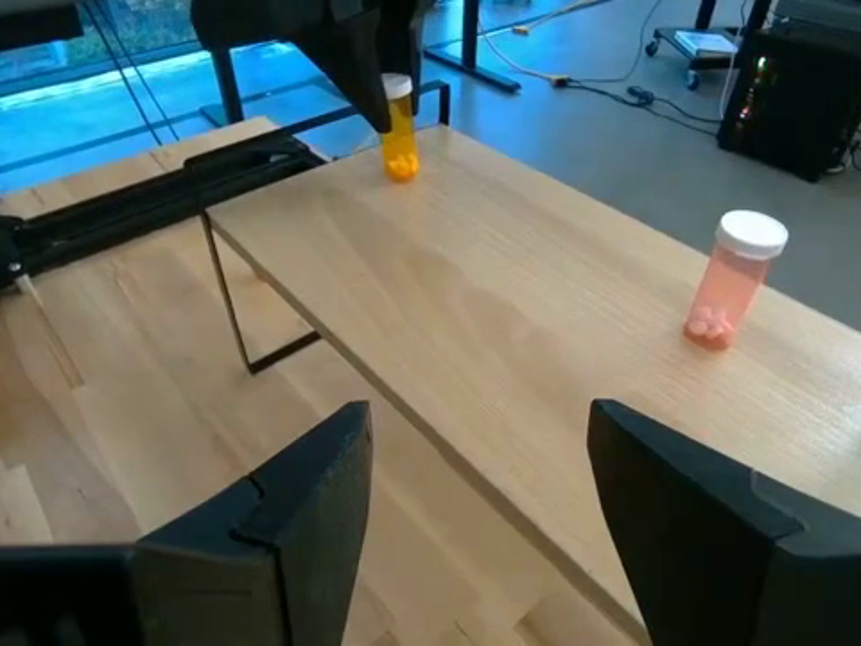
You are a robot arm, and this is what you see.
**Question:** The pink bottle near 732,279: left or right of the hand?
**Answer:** Right for the pink bottle near 732,279.

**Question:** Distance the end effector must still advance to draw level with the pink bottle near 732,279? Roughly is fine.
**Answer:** That'd be 0.15 m.

